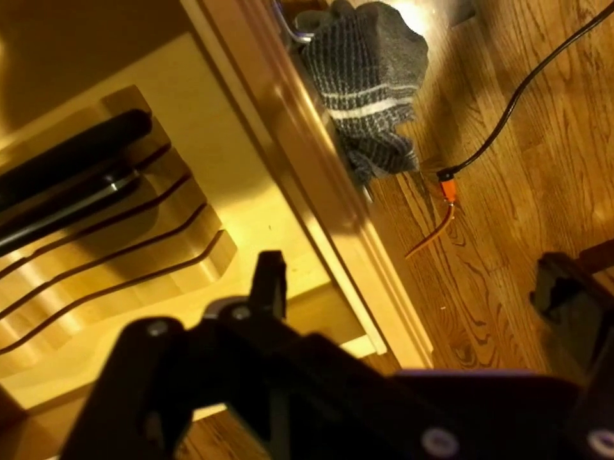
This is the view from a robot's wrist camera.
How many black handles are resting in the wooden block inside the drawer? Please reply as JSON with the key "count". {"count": 2}
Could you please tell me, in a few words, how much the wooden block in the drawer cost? Can't tell its price from the photo
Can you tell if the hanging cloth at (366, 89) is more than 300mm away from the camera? no
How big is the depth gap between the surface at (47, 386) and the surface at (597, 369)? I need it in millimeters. 332mm
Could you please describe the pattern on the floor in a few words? Brown wood grain on planks
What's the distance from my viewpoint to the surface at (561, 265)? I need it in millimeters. 143mm
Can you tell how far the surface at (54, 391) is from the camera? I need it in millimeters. 421mm
